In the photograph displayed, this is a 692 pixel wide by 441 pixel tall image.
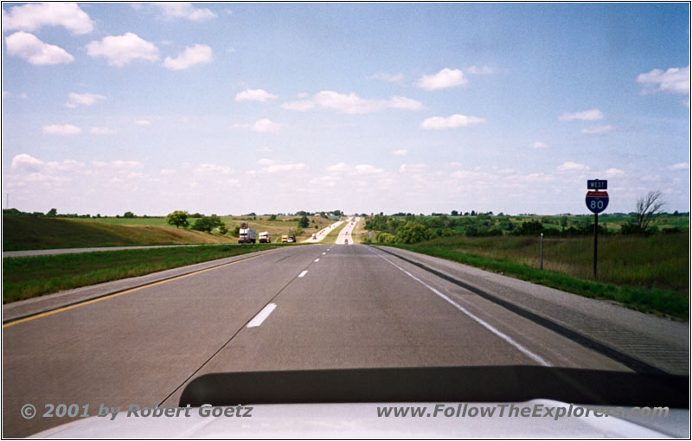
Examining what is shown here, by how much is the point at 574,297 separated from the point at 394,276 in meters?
7.26

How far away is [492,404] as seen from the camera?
4.30 metres

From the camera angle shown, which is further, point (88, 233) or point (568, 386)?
point (88, 233)

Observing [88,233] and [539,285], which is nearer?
[539,285]

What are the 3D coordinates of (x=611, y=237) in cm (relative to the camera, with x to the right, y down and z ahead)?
(1777, 113, 3164)

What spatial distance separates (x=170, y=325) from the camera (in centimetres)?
811

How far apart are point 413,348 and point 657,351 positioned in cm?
329

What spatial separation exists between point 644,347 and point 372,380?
422 centimetres

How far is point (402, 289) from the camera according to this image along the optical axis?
13.8 m

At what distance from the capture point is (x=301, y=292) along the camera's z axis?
41.6ft

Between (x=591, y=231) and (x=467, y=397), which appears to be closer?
(x=467, y=397)

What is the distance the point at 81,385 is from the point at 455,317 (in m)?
6.37

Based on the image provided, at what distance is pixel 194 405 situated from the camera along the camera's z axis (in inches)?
172

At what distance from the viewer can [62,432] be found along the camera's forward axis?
338 centimetres

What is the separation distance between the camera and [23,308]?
9.88m

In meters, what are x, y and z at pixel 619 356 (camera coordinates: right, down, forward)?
(3.60, 1.79, 6.20)

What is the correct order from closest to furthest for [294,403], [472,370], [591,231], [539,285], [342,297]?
[294,403]
[472,370]
[342,297]
[539,285]
[591,231]

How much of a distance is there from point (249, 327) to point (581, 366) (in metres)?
5.02

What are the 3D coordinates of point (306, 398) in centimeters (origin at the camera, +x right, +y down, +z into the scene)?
(-37, 167, 443)

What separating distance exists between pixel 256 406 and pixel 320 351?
229 cm

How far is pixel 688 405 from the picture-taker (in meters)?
4.56

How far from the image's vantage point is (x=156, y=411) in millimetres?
4055

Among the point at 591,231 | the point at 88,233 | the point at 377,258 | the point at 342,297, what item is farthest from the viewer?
the point at 88,233
